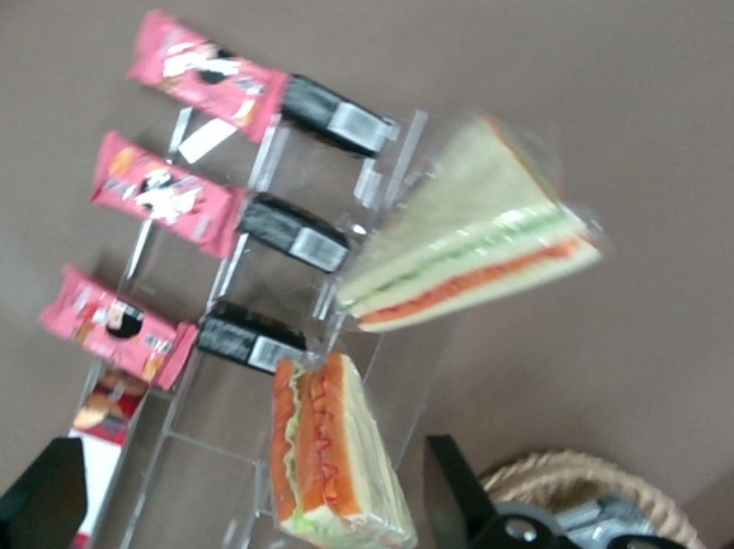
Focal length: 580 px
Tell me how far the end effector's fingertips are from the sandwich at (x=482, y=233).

~7.1 in

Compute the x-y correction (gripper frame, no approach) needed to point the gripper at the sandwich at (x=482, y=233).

4.0 in to the right; 1.6 in up

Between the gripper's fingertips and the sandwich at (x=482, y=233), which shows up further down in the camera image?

the gripper's fingertips

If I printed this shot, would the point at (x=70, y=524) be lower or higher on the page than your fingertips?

lower

